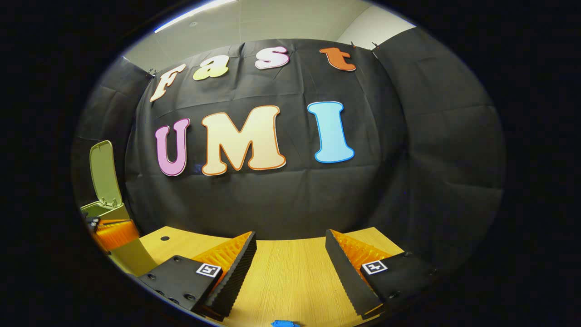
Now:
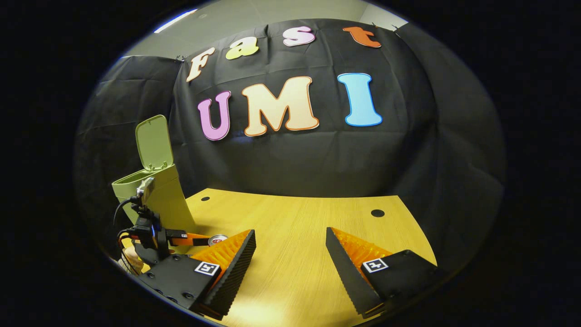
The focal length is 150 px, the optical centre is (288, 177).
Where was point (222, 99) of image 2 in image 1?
[180, 127]
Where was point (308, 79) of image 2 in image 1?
[276, 109]
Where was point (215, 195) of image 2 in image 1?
[176, 234]
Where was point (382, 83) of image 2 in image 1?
[354, 112]
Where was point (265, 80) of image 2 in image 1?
[228, 108]
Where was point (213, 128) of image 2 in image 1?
[169, 161]
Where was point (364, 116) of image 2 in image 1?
[335, 152]
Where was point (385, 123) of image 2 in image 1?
[357, 157]
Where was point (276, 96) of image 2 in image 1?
[238, 129]
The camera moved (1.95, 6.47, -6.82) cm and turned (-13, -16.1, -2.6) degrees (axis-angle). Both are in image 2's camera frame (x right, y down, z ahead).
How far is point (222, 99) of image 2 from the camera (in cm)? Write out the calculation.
Match in image 1: (180, 127)
Lens distortion: too large to triangulate
Estimated depth ~ 63.2 cm
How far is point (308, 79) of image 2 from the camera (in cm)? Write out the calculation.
Match in image 1: (276, 109)
Lens distortion: too large to triangulate
Estimated depth ~ 50.0 cm
